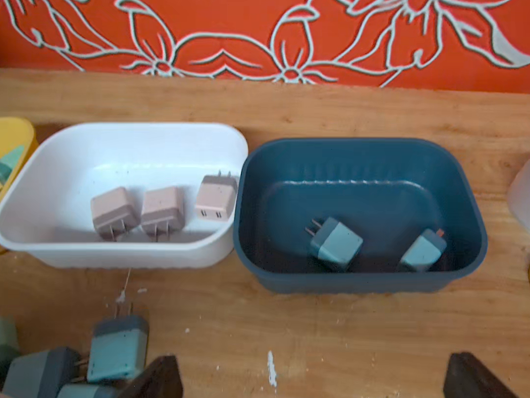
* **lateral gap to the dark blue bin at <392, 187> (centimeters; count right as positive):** 10.2
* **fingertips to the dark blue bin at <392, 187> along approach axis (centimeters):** 32.2
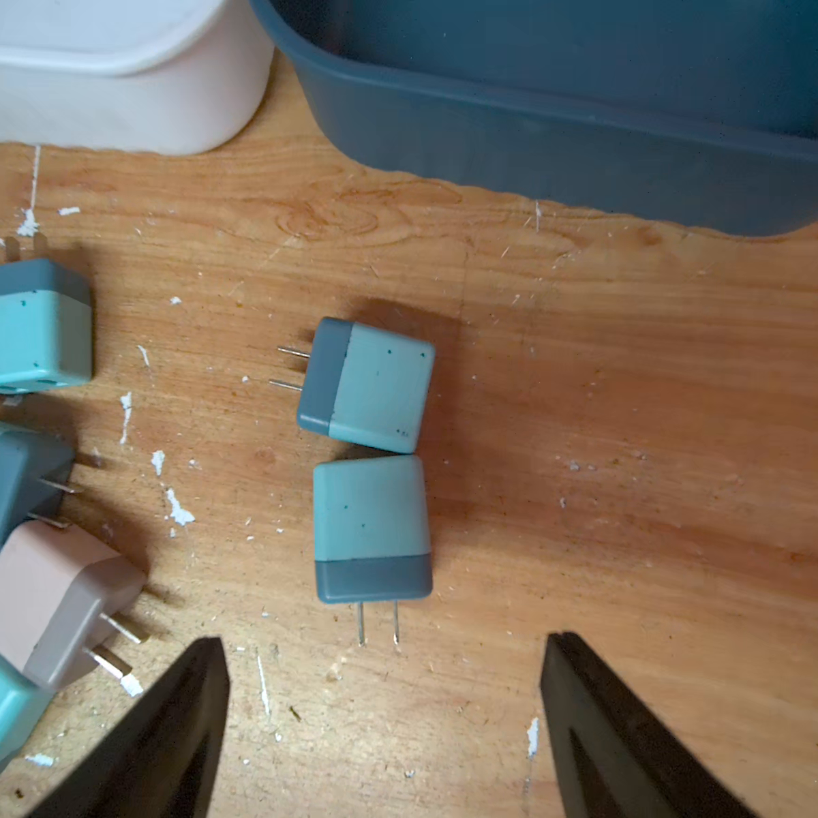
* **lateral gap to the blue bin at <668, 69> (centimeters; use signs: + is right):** 12.3
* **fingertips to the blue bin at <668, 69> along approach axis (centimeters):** 17.7
